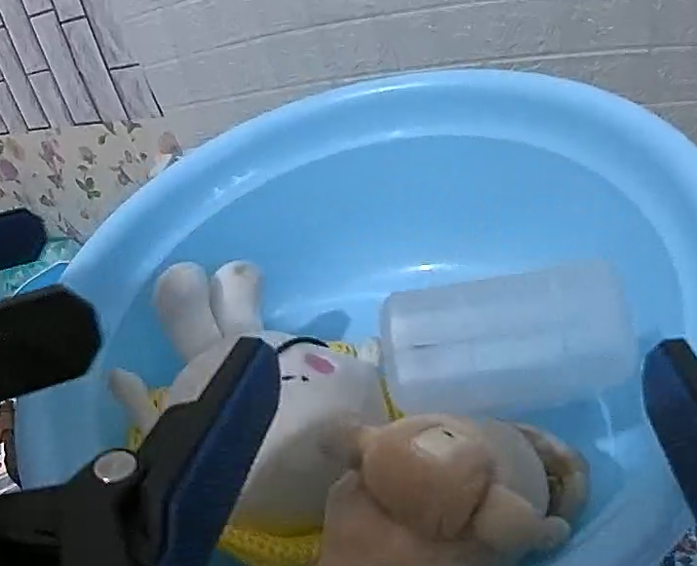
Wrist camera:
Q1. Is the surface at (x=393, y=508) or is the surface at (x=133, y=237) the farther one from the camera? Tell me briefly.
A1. The surface at (x=133, y=237), I'd say.

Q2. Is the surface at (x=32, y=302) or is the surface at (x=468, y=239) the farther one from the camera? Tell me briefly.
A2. The surface at (x=468, y=239), I'd say.

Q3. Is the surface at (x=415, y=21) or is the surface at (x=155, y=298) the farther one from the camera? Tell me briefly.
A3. The surface at (x=415, y=21), I'd say.

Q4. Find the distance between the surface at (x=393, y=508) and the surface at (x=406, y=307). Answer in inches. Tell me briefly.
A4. It comes to 2.1 inches.

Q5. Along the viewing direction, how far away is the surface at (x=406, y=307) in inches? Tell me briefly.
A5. It's about 6.0 inches away.

